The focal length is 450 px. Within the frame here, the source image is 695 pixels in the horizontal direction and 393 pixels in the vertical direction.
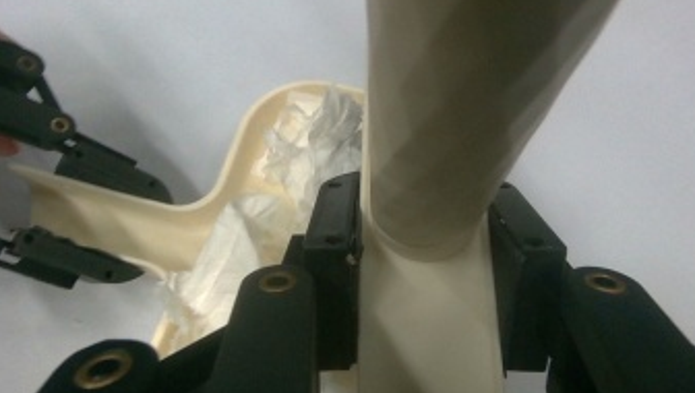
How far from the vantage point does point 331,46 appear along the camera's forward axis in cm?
24.5

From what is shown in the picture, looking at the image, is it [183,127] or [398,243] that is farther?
[183,127]

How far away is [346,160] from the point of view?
0.560ft

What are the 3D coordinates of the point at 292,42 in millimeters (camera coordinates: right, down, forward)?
(-30, -85, 248)

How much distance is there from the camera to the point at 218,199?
182 mm

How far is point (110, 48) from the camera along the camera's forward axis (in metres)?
0.251

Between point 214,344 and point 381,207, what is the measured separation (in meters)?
0.035

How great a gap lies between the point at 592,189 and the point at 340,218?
0.164 metres

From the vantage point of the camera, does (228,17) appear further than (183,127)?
Yes

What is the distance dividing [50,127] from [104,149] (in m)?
0.019

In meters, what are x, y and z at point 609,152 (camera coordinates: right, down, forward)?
(0.128, -0.022, 0.213)

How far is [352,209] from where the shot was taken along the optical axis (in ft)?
0.304

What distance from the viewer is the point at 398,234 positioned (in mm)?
83

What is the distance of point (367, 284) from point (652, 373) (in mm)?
47

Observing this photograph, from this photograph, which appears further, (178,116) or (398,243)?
(178,116)

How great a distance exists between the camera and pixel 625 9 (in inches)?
10.10

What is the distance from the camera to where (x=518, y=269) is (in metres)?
0.076
